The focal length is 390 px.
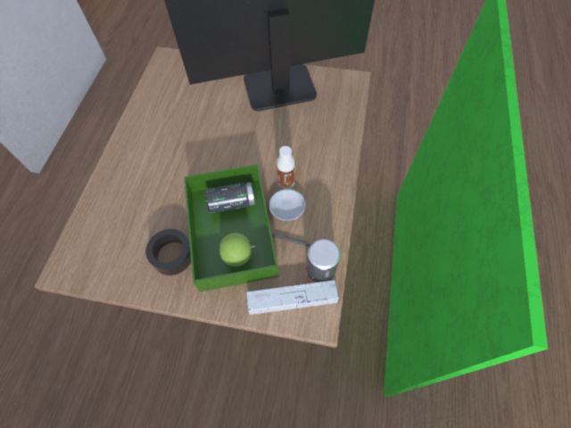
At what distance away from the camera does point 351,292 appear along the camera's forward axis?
1.740 metres

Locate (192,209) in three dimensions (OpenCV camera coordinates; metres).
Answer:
(-0.252, -0.013, 1.060)

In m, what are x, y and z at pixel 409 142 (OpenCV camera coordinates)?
(0.673, -0.391, 2.132)

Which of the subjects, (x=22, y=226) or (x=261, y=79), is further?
(x=22, y=226)

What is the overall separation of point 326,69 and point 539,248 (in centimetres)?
132.2

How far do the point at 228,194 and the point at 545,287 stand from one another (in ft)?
5.016

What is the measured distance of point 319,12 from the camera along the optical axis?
1089 mm

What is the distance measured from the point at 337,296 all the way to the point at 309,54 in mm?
744

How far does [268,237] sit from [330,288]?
0.218 metres

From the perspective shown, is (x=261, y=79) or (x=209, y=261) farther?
(x=261, y=79)

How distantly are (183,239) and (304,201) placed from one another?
333 mm

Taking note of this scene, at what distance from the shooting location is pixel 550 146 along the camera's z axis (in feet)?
6.899

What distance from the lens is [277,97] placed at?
49.84 inches

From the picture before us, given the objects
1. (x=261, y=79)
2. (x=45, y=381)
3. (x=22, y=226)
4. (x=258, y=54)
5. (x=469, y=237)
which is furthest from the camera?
(x=22, y=226)

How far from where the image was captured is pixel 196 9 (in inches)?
39.29

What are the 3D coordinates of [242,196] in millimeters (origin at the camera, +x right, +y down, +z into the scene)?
(-114, -46, 1029)

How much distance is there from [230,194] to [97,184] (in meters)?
0.413

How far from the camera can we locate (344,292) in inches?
68.52

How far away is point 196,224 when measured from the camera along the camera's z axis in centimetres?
105.9

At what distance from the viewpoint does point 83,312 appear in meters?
1.715

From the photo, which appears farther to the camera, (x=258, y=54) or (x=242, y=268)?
(x=258, y=54)

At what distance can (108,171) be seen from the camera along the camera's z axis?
1150mm

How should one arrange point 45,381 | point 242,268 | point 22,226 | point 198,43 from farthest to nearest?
1. point 22,226
2. point 45,381
3. point 198,43
4. point 242,268
